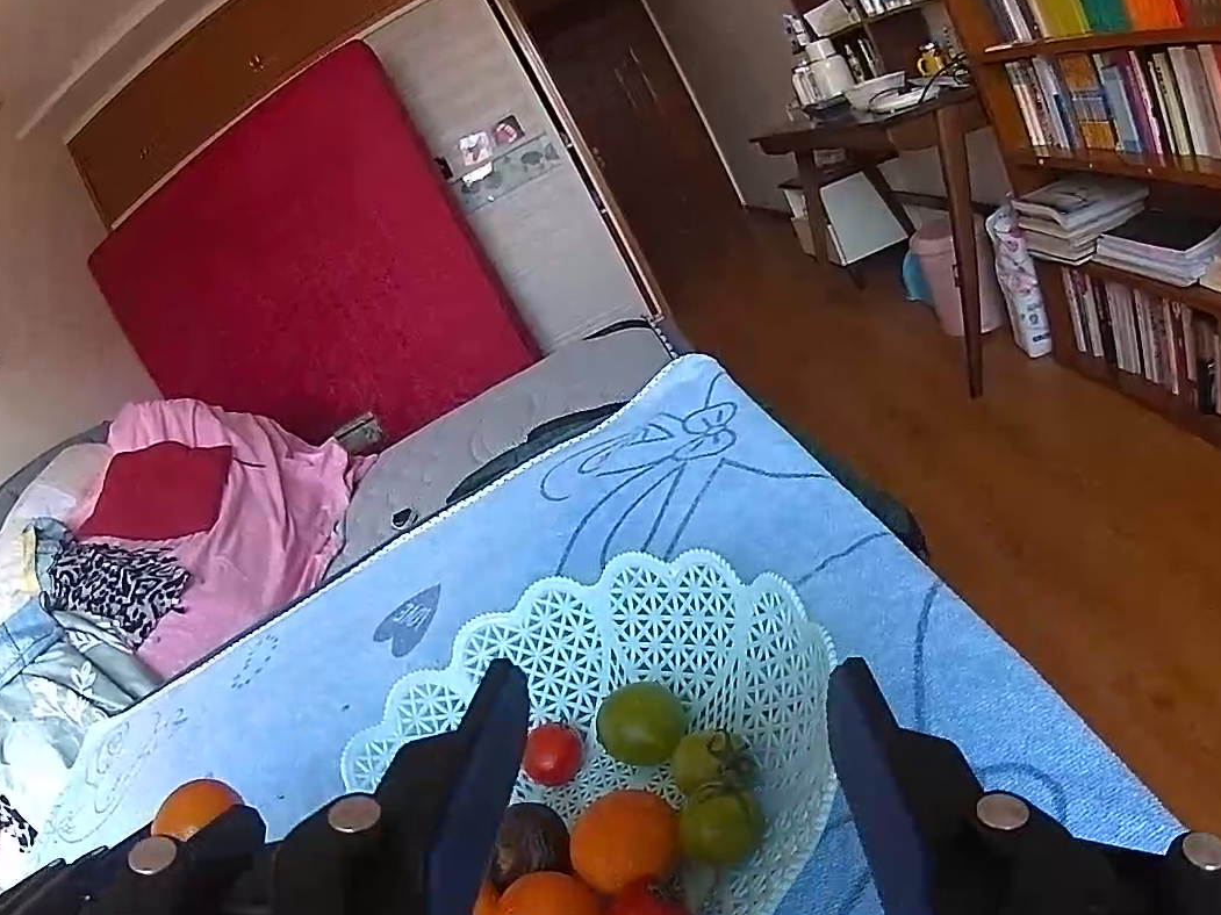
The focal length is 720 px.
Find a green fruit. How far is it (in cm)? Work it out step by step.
Position in the image: (644, 719)
Opposite edges: (618, 760), (663, 686)
Apparent span = √((663 - 618)² + (760 - 686)²) = 87 px
Real span ≈ 3.4 cm
Depth = focal length × real span / apparent span = 720 × 3.4 / 87 = 28.1 cm
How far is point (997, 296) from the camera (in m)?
1.860
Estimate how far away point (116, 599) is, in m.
1.146
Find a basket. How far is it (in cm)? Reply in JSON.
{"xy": [747, 661], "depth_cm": 26.9}
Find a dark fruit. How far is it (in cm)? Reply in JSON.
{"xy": [534, 840], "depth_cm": 23.1}
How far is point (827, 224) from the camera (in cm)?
262.7
